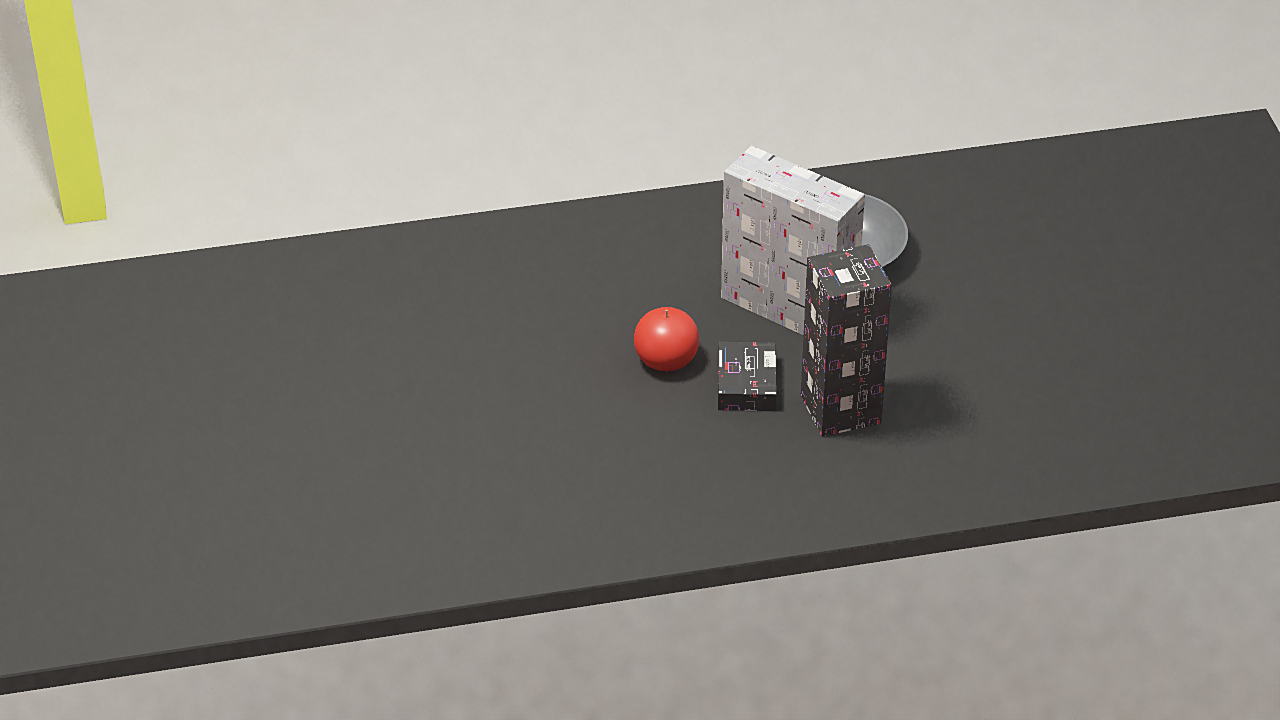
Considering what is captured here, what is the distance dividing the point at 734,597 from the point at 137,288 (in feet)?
3.821

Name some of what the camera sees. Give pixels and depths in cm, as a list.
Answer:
- box [781,232]: 327.3 cm

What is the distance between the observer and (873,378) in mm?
3195

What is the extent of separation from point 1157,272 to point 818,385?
492mm

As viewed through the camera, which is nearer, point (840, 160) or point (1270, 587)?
point (1270, 587)

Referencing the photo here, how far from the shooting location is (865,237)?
3.474 m

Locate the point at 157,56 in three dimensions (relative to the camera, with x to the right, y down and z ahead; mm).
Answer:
(-857, -539, 5162)

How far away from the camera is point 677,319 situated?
10.751ft

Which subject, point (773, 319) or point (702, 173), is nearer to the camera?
point (773, 319)

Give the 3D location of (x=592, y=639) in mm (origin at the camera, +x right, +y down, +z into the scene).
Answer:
(-68, 400, 4162)

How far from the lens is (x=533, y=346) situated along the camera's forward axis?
3.343m

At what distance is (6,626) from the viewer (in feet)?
9.954

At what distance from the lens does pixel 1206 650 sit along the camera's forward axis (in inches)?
163.11

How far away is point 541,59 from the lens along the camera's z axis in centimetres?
515.2

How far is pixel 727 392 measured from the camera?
3.247 metres

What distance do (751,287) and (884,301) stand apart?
10.83 inches

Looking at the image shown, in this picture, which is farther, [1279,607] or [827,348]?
[1279,607]

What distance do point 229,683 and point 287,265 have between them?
0.884m
